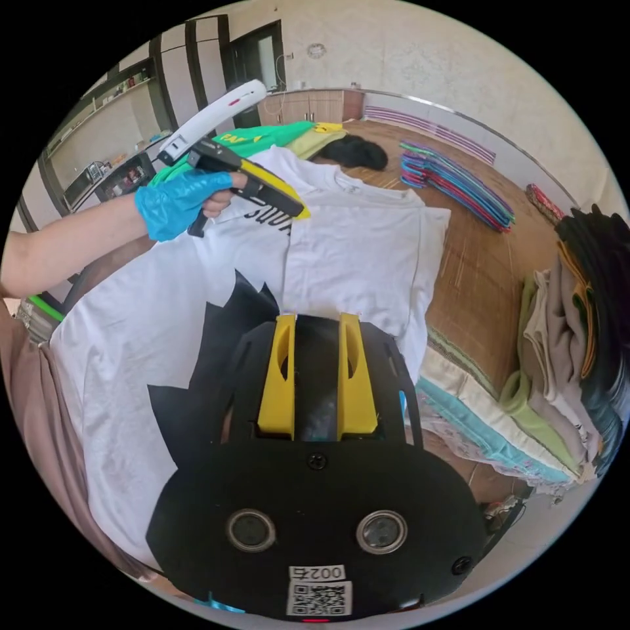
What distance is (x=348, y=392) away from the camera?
0.071 meters

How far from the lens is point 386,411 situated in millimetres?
64

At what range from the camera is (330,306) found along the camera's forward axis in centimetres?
29.9

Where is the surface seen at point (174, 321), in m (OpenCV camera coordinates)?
(-0.251, 0.005, 0.266)

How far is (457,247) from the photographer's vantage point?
1.308ft

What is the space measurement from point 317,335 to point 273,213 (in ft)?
1.120

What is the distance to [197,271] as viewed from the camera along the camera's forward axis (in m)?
0.329

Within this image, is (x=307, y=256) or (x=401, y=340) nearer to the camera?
(x=401, y=340)

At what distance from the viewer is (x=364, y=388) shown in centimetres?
7.3

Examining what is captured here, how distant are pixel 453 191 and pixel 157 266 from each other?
3.278 ft

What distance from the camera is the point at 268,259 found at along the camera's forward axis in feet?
1.159

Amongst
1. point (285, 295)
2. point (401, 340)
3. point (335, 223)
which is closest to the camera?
point (401, 340)

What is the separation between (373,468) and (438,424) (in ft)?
1.711

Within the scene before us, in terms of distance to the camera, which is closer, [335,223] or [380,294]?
[380,294]

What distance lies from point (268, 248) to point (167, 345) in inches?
10.61

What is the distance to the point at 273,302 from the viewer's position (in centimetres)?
32.3

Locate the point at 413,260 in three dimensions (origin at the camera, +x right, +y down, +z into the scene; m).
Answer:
(0.203, -0.122, 0.342)

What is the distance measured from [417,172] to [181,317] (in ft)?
2.716

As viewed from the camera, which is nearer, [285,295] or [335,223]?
[285,295]

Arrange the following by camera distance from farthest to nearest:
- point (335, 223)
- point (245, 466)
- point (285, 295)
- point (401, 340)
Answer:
1. point (335, 223)
2. point (285, 295)
3. point (401, 340)
4. point (245, 466)

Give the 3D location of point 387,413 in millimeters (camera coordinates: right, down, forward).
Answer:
(28, 37, 63)

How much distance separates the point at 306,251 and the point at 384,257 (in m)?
0.160

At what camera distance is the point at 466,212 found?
1.615ft
